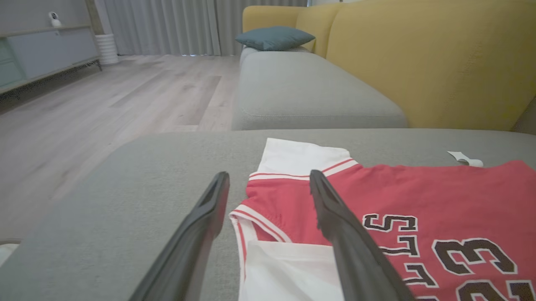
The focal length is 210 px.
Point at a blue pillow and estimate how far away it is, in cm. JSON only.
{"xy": [278, 38], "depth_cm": 149.7}
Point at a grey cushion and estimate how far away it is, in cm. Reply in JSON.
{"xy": [298, 93], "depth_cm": 67.0}
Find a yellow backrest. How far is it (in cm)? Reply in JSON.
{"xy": [441, 52], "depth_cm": 55.5}
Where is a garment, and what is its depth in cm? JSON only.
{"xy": [445, 218], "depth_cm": 23.4}
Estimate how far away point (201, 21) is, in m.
3.044
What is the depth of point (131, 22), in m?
2.991
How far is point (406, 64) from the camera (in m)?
0.690
